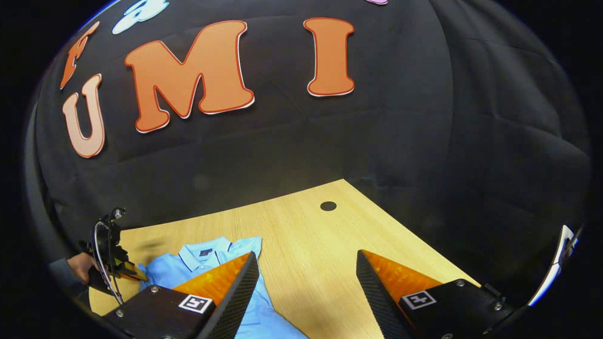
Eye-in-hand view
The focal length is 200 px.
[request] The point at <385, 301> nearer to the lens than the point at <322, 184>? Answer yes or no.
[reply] Yes.
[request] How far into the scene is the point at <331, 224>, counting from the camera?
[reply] Around 0.500 m.
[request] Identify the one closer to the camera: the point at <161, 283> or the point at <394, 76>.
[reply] The point at <161, 283>.
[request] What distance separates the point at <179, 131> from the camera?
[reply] Around 0.441 m.
